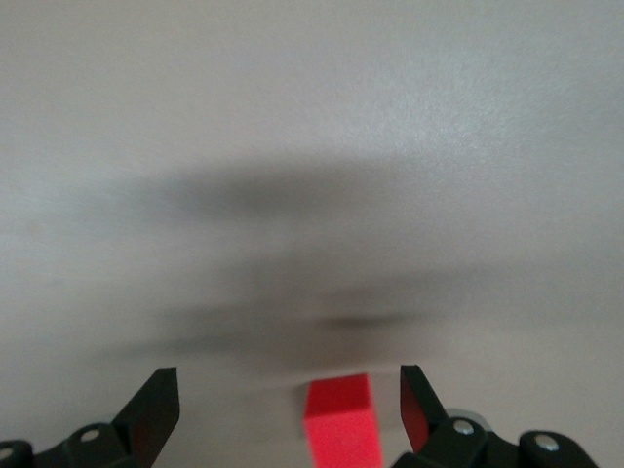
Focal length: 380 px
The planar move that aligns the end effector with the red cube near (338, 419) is 0.024 meters right and 0.038 meters down.
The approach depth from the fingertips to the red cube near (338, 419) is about 0.024 meters.
